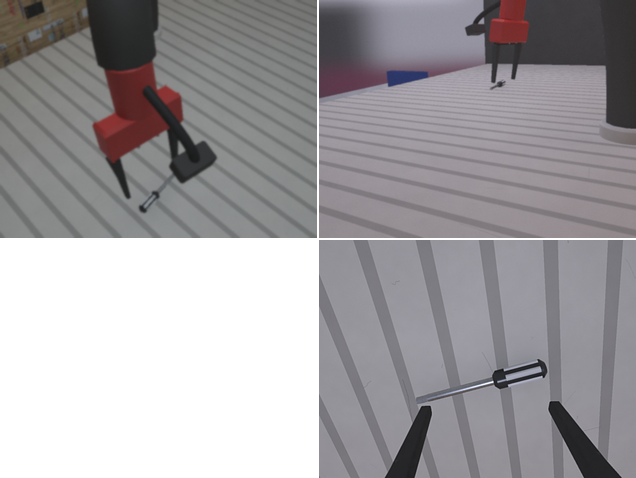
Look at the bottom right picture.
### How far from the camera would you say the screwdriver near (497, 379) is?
approximately 13.5 centimeters

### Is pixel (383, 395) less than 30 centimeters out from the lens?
yep

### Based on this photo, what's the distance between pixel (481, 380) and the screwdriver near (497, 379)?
approximately 1.4 centimeters

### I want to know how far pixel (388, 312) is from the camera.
approximately 13.7 centimeters

